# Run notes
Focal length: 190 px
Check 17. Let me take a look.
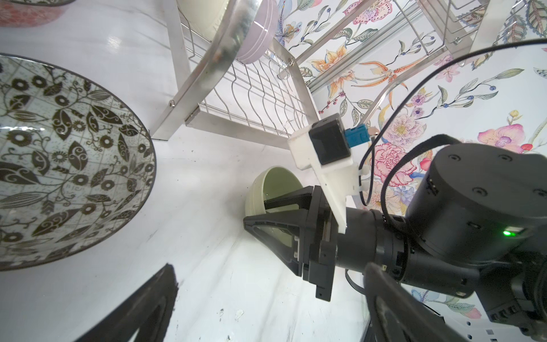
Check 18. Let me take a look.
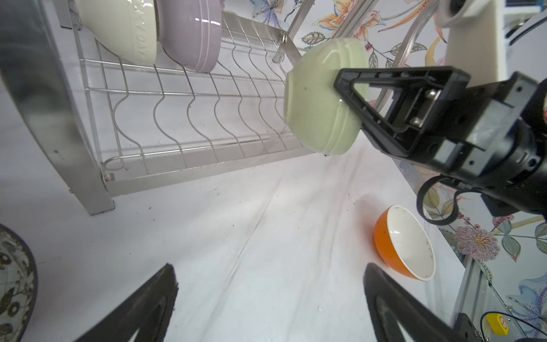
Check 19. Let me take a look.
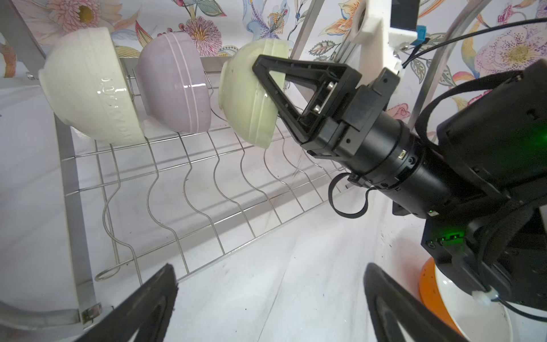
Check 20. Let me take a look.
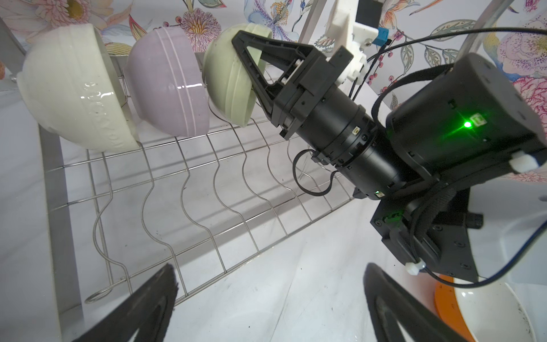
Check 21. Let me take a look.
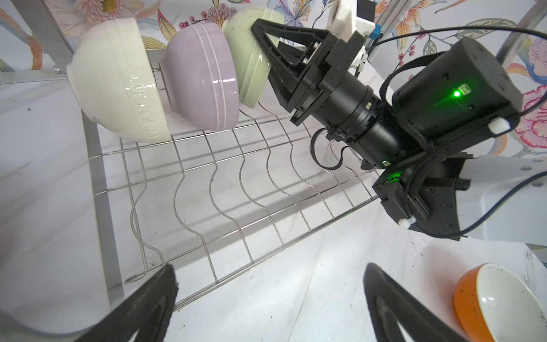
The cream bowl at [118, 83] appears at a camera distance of 15.7 centimetres.
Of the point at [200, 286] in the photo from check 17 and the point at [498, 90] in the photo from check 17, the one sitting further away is the point at [498, 90] in the photo from check 17.
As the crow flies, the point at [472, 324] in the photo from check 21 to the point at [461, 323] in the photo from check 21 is 2.5 centimetres.
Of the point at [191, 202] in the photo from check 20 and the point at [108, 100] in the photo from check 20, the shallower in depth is the point at [108, 100] in the photo from check 20.
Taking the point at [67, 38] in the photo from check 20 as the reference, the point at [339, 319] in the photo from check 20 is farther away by 8.8 centimetres.
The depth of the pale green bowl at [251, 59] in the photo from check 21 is 21.0 centimetres.
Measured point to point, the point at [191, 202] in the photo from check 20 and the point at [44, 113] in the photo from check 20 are 15.2 centimetres apart.
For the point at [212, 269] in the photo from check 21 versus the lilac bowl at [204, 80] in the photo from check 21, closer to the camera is the lilac bowl at [204, 80] in the photo from check 21.
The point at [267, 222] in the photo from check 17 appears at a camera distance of 20.3 centimetres.
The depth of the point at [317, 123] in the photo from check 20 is 17.3 centimetres.
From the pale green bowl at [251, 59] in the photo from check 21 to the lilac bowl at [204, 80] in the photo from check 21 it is 5.9 centimetres.
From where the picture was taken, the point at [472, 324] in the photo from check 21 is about 24.2 centimetres away.
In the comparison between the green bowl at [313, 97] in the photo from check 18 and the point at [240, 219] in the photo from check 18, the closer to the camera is the green bowl at [313, 97] in the photo from check 18.
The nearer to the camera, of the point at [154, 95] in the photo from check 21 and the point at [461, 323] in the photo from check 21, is the point at [154, 95] in the photo from check 21.
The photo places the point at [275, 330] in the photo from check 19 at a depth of 22.3 centimetres.
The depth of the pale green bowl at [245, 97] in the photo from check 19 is 18.8 centimetres.
